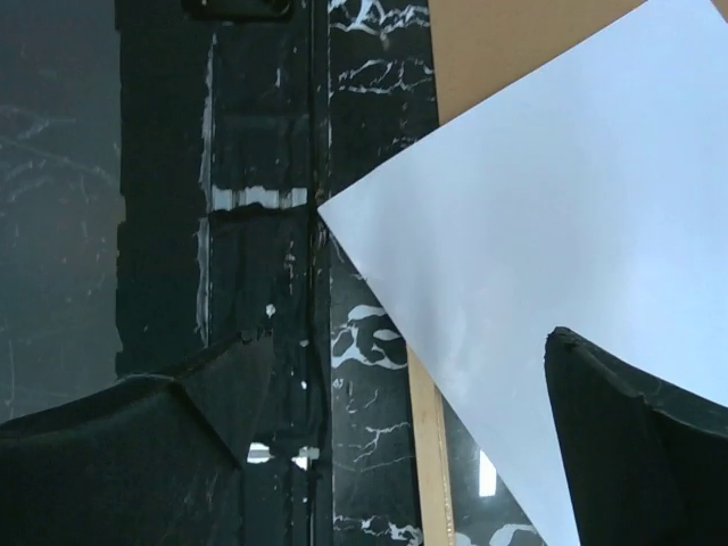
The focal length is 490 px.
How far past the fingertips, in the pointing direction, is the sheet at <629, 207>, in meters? 0.159 m
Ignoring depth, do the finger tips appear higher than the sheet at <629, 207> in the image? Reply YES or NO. NO
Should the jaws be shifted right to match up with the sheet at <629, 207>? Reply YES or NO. YES
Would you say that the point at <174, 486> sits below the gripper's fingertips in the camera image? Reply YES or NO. YES
